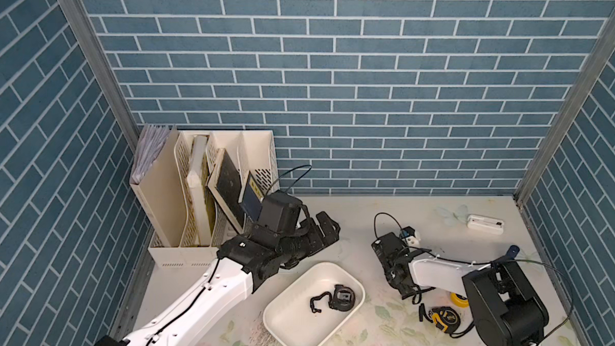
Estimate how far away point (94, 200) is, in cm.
91.5
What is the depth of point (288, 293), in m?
0.942
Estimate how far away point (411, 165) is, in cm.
117.8
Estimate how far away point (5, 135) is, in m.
0.657
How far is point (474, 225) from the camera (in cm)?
114.2
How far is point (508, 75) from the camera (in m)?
0.958
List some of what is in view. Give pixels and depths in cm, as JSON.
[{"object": "black yellow tape measure", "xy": [445, 318], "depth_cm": 92.4}, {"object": "white plastic file organizer", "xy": [224, 176], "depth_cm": 101.1}, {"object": "white storage tray", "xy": [308, 312], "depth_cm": 96.4}, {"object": "white rectangular box", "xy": [496, 225], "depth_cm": 114.3}, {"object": "black cover book", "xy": [225, 188], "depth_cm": 100.9}, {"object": "round black tape measure", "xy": [343, 298], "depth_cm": 95.7}]
